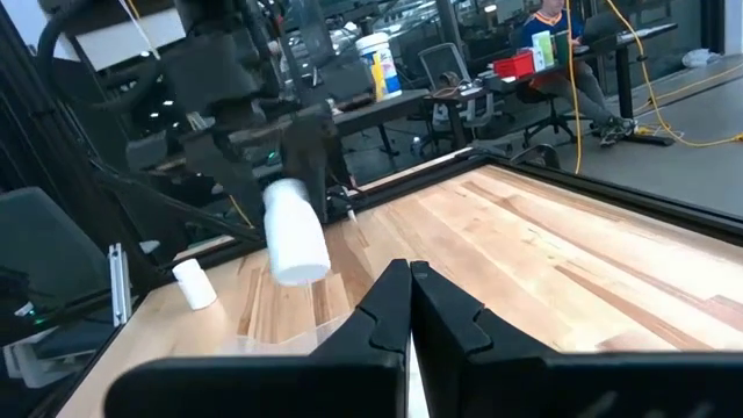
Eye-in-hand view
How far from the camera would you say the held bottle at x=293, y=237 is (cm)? 24.0 cm
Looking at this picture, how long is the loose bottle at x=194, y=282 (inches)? 3.2 in
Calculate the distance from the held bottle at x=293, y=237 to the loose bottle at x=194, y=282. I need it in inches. 16.8 in
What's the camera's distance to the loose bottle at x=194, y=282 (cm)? 58.6 cm
